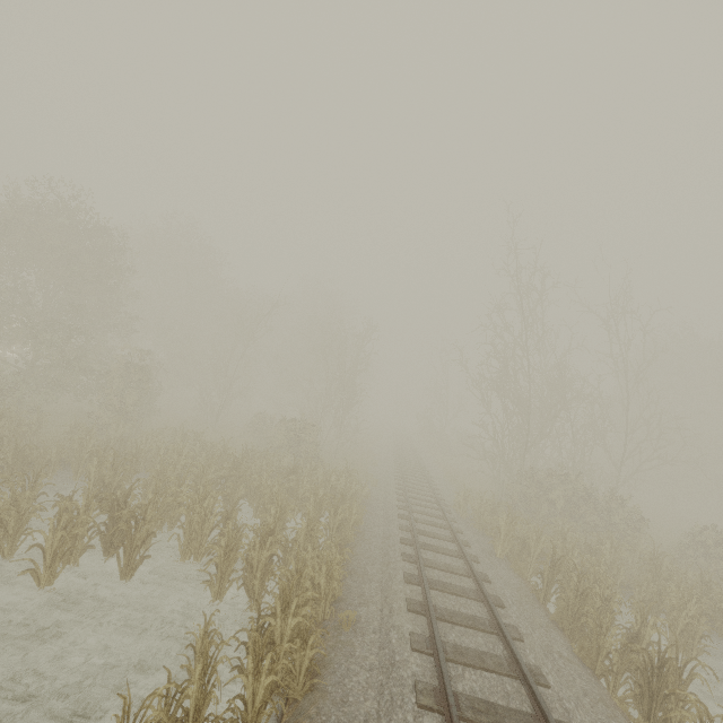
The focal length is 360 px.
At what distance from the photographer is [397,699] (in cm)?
550

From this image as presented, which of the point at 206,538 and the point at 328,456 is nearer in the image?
the point at 206,538

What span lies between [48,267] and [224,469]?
1497 cm

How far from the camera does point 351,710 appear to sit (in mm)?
5309

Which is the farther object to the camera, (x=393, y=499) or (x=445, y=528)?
(x=393, y=499)

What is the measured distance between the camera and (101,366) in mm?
19641

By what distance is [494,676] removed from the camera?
6430mm

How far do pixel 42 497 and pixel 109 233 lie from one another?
1423cm

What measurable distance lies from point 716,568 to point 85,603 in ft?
78.1

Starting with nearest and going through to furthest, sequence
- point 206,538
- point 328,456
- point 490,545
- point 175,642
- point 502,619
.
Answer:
point 175,642, point 502,619, point 206,538, point 490,545, point 328,456

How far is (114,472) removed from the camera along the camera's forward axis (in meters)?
10.8

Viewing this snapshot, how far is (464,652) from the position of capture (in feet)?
22.4

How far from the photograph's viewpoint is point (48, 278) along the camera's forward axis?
19.3 meters

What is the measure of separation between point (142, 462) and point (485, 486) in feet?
69.8

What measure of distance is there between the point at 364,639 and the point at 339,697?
1.44m

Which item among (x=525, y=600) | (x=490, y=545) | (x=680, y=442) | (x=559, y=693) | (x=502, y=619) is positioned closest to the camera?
(x=559, y=693)

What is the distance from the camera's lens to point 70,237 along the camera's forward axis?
18375 millimetres

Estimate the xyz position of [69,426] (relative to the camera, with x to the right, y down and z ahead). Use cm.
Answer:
(-1181, 263, 1462)

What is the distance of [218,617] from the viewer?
773cm

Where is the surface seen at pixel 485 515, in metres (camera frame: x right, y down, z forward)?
(5.21, 6.50, 15.23)
